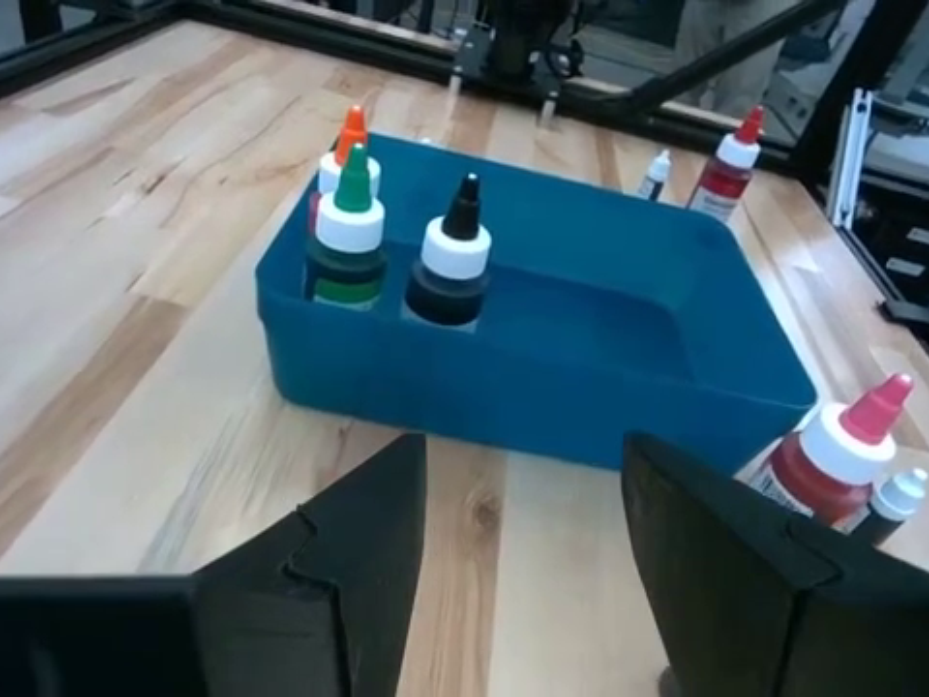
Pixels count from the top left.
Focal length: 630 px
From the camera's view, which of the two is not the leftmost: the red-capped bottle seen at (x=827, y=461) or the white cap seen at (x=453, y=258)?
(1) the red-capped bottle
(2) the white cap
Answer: 1
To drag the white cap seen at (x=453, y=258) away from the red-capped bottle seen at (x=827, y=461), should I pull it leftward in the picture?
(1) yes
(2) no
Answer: 1
